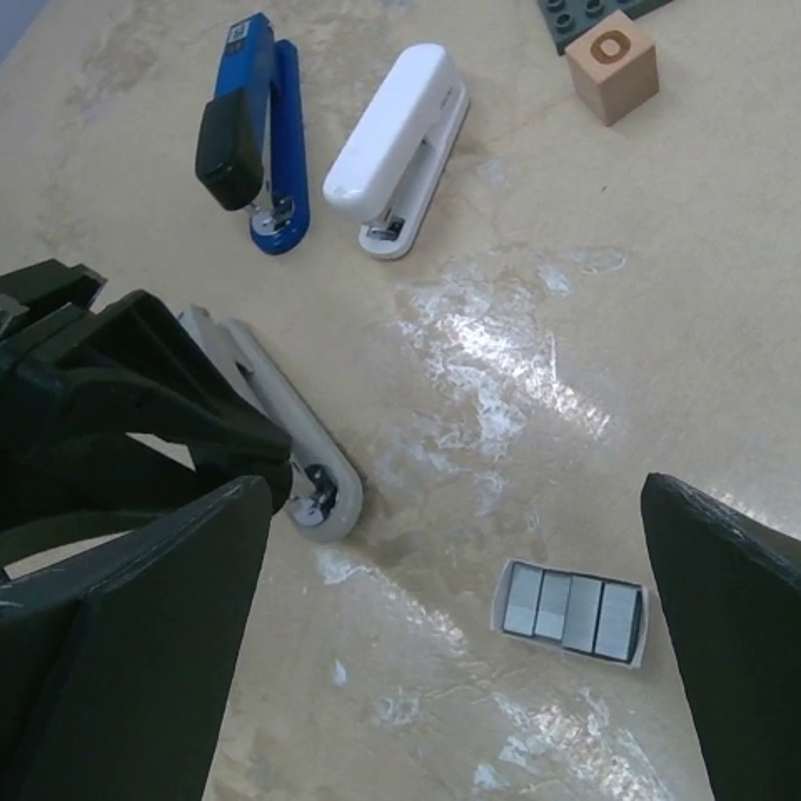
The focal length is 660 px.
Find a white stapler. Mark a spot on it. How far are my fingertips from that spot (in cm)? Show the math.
Where the fingertips would meet: at (452, 489), depth: about 14.9 cm
White stapler: at (384, 176), depth: about 30.5 cm
Ahead = object depth - fingertip depth = 30.5 - 14.9 = 15.6 cm
Right of the fingertips: about -3.3 cm
Down from the fingertips: about -12.7 cm
Total distance = sqrt(ahead^2 + right^2 + down^2) = sqrt(15.6^2 + (-3.3)^2 + (-12.7)^2) = 20.4 cm
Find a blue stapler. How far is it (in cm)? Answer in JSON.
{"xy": [251, 142], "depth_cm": 33.7}
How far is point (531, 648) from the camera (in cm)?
26.4
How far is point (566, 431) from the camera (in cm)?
28.4
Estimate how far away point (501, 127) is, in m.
0.342
